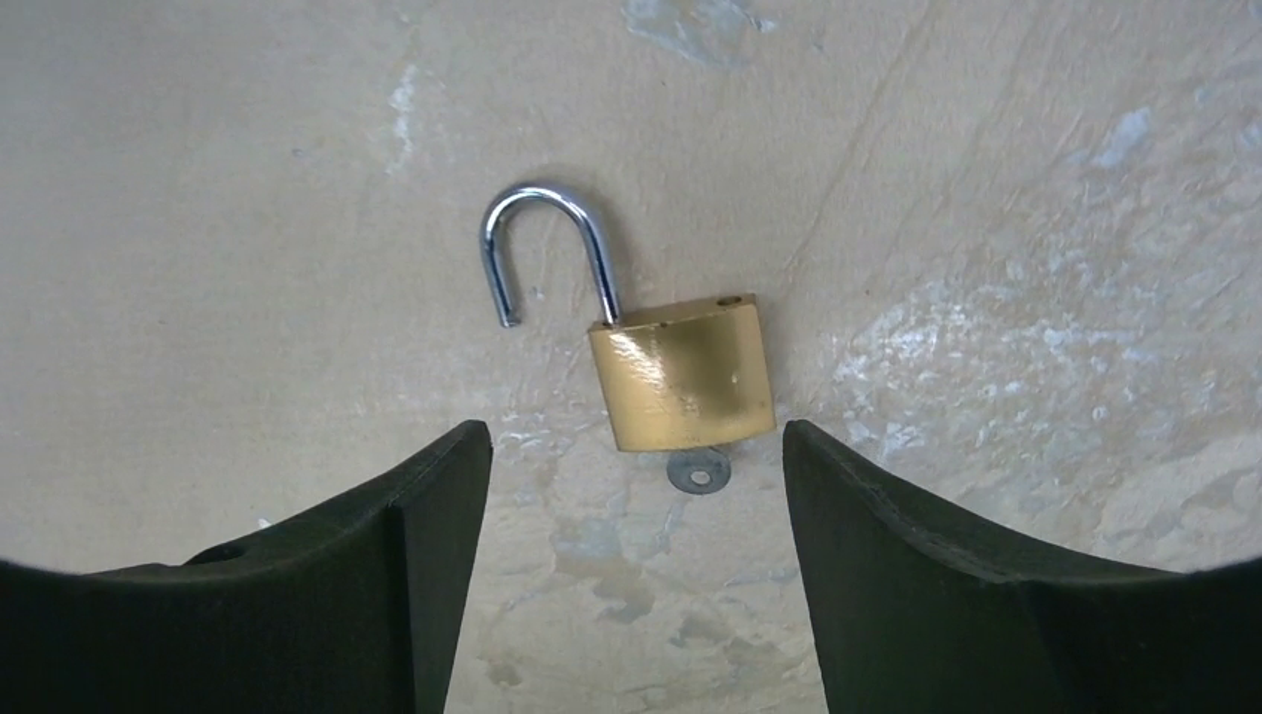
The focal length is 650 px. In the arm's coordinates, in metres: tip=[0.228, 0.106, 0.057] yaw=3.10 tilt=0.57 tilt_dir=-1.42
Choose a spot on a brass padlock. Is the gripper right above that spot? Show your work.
Brass padlock: pixel (685, 369)
Spot straight below the gripper: (652, 380)
Offset right in the image ≈ 0.009 m
Offset up in the image ≈ 0.003 m
Image right, in the arm's axes = (cos(yaw), sin(yaw)) = (cos(3.10), sin(3.10)) = (-0.999, 0.042)
Image up, in the arm's axes = (-sin(yaw), cos(yaw)) = (-0.042, -0.999)
Move = offset right · image right + offset up · image up = 0.009 · (-0.999, 0.042) + 0.003 · (-0.042, -0.999) = (-0.009, -0.003) m
New position = tip + move = (0.228, 0.106) + (-0.009, -0.003) = (0.219, 0.103) m
Distance to move = √((-0.009)² + (-0.003)²) = 0.009 m
Lined up (within 0.02 m)? 0.009 < 0.02, so yes
